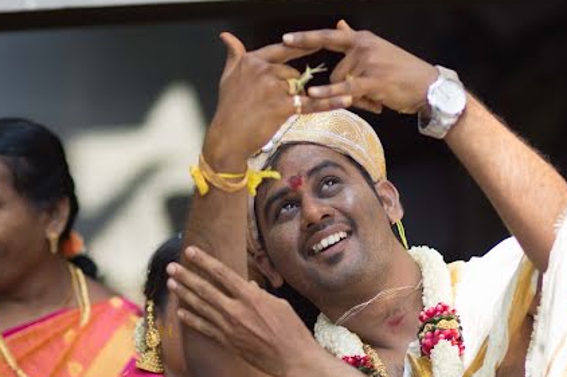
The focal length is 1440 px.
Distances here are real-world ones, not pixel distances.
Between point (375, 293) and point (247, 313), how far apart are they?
0.70m

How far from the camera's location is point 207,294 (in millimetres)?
2646

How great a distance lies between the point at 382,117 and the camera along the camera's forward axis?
6.50 meters

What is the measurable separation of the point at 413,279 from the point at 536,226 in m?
0.49

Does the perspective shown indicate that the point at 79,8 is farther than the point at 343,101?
Yes

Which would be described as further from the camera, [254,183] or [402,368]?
[402,368]

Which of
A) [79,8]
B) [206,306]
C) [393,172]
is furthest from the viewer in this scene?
[393,172]

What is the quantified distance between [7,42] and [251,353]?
17.3 ft

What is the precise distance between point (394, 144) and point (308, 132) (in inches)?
134

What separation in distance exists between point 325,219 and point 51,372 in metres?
1.46

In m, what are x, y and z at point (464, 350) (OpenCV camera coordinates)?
(0.40, 0.36, 3.17)

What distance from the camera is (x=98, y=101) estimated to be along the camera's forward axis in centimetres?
738

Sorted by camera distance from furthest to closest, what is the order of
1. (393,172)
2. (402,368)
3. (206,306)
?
(393,172), (402,368), (206,306)

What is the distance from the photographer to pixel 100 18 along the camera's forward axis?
4.15m

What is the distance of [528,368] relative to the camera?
3.01 meters

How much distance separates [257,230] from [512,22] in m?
3.71

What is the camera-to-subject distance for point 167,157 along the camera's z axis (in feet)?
23.8

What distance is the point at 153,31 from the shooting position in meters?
7.36

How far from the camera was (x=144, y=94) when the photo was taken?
24.0 ft

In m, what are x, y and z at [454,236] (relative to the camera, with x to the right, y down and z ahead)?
(0.80, 0.23, 6.76)

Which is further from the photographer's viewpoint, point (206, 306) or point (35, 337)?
point (35, 337)

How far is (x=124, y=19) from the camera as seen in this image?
422 cm

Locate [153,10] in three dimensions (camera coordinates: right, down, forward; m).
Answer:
(-0.36, -0.49, 4.01)
